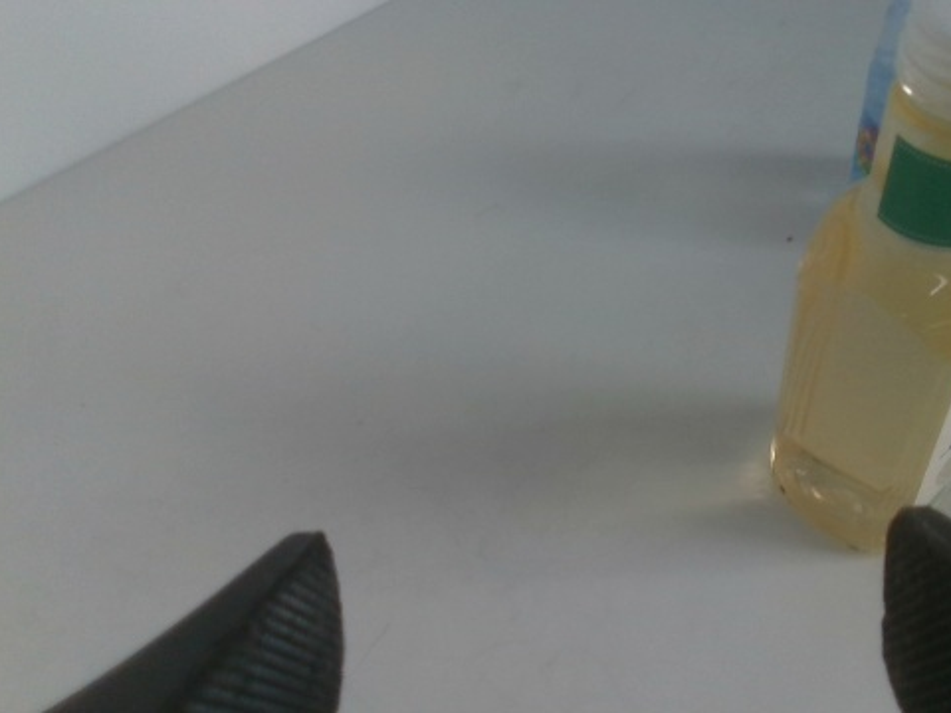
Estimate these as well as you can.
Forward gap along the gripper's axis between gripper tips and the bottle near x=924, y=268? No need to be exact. Around 13 centimeters.
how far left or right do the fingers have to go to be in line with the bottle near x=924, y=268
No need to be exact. 8 centimeters to the right.
